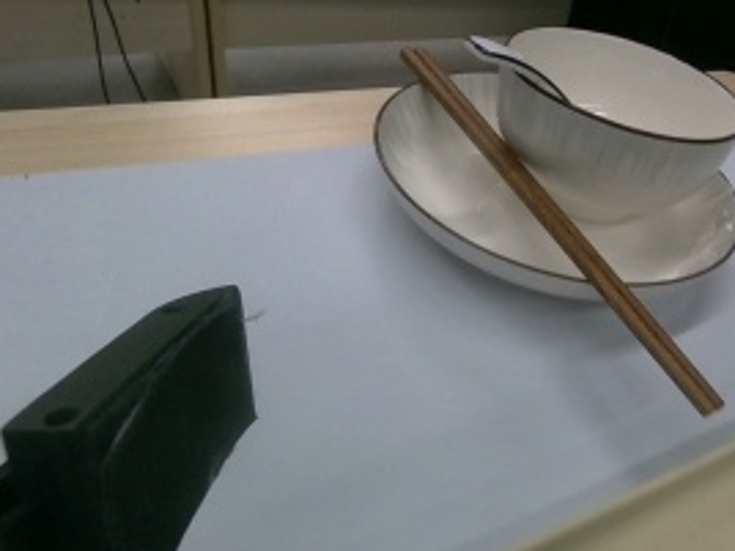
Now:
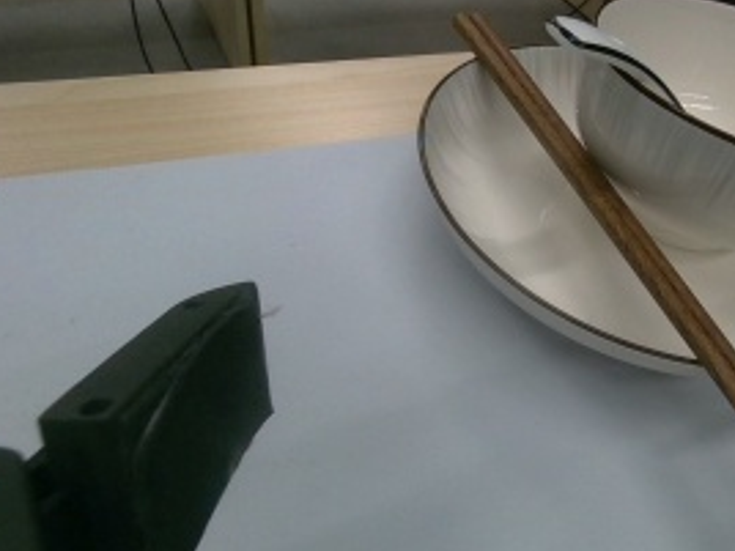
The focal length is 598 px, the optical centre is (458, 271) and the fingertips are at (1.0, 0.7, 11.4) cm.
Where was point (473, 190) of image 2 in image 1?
[421, 180]
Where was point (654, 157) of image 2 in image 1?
[550, 140]
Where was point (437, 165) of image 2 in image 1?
[391, 160]
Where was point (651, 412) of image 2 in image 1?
[567, 333]
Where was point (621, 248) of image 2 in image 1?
[532, 208]
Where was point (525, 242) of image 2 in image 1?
[464, 216]
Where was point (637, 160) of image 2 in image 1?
[539, 144]
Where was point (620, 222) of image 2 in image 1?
[529, 190]
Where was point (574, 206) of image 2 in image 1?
[502, 192]
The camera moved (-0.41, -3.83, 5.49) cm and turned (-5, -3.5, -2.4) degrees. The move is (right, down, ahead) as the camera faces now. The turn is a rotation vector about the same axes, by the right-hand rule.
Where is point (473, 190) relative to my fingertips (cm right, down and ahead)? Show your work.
Match in image 1: (421, 180)
Lens distortion: small
Without the rotation = (421, 180) rotated by (5, 3.5, 2.4) degrees = (462, 125)
Parallax in y = 125 - 190 = -65 px
Pixels from centre = 125 - 271 = -146 px
Depth = (focal length * move down - pixels from centre * move ahead) / parallax = (598 * (-3.83) - (-146) * 5.49) / (-65) = (-2290.34 - (-801.54)) / (-65) = -1488.8 / (-65) = 22.9 cm
Right of the camera = (x - centre x) * depth / focal length = (473 - 458) * 22.9 / 598 = 0.6 cm
Down from the camera = (y - centre y) * depth / focal length = (190 - 271) * 22.9 / 598 = -3.1 cm
From the fingertips = (right, down, depth) - fingertips = (0.6, -3.1, 22.9) - (1.0, 0.7, 11.4) = (-0.4, -3.8, 11.5) cm
Would the fingertips close on that exact spot? no
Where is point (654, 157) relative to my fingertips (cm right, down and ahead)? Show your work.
Match in image 1: (550, 140)
Lens distortion: small
Without the rotation = (550, 140) rotated by (5, 3.5, 2.4) degrees = (597, 87)
Parallax in y = 87 - 157 = -70 px
Pixels from centre = 87 - 271 = -184 px
Depth = (focal length * move down - pixels from centre * move ahead) / parallax = (598 * (-3.83) - (-184) * 5.49) / (-70) = (-2290.34 - (-1010.16)) / (-70) = -1280.18 / (-70) = 18.3 cm
Right of the camera = (x - centre x) * depth / focal length = (654 - 458) * 18.3 / 598 = 6.0 cm
Down from the camera = (y - centre y) * depth / focal length = (157 - 271) * 18.3 / 598 = -3.5 cm
From the fingertips = (right, down, depth) - fingertips = (6.0, -3.5, 18.3) - (1.0, 0.7, 11.4) = (5.0, -4.2, 6.9) cm
Would the fingertips close on that exact spot? no
